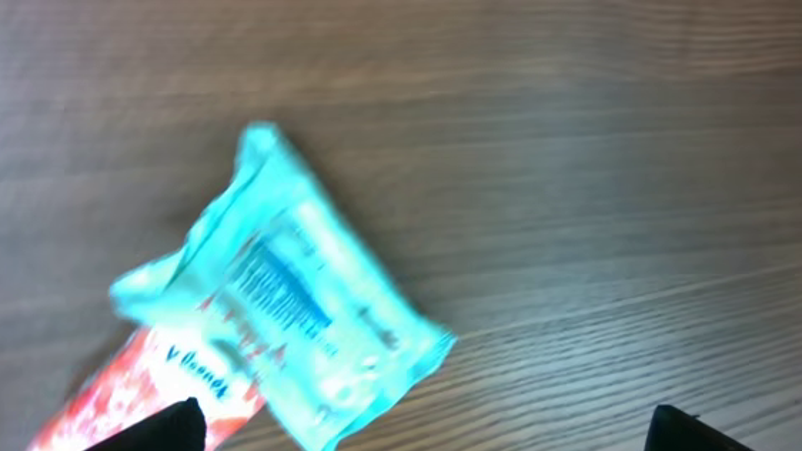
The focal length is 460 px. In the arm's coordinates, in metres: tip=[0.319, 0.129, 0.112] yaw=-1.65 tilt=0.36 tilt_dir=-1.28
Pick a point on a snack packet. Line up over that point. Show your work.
Snack packet: at (167, 368)
Where the gripper would land: (343, 272)
Error right in the image ≈ -0.067 m
Error up in the image ≈ -0.028 m
Image right, in the arm's axes = (cos(yaw), sin(yaw)) = (cos(-1.65), sin(-1.65)) = (-0.079, -0.997)
Image up, in the arm's axes = (-sin(yaw), cos(yaw)) = (0.997, -0.079)
Move = error right · image right + error up · image up = -0.067 · (-0.079, -0.997) + (-0.028) · (0.997, -0.079) = (-0.023, 0.069) m
Goal = tip + move = (0.319, 0.129) + (-0.023, 0.069) = (0.296, 0.198) m
Length of the move = √((-0.023)² + 0.069²) = 0.073 m
Lined up to begin with (within 0.02 m)? 0.073 ≥ 0.02, so no
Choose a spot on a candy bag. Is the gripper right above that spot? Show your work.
Candy bag: at (273, 283)
Where the gripper would land: (343, 272)
Error right in the image ≈ -0.027 m
Error up in the image ≈ 0.000 m
Image right, in the arm's axes = (cos(yaw), sin(yaw)) = (cos(-1.65), sin(-1.65)) = (-0.079, -0.997)
Image up, in the arm's axes = (-sin(yaw), cos(yaw)) = (0.997, -0.079)
Move = error right · image right + error up · image up = -0.027 · (-0.079, -0.997) + 0.000 · (0.997, -0.079) = (0.002, 0.027) m
Goal = tip + move = (0.319, 0.129) + (0.002, 0.027) = (0.321, 0.156) m
Length of the move = √(0.002² + 0.027²) = 0.027 m
Lined up (within 0.02 m)? 0.027 ≥ 0.02, so no
